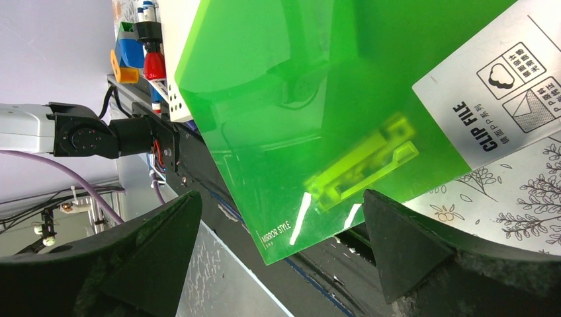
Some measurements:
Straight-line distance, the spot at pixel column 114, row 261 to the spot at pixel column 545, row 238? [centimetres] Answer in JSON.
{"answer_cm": 18.8}

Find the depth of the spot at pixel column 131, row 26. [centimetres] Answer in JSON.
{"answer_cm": 46.1}

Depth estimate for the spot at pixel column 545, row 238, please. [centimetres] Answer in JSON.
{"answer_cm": 14.1}

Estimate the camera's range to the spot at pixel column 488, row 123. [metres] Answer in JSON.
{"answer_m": 0.130}

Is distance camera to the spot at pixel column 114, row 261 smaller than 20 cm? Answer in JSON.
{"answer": true}

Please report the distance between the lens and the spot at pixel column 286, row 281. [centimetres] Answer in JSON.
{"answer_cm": 30.0}

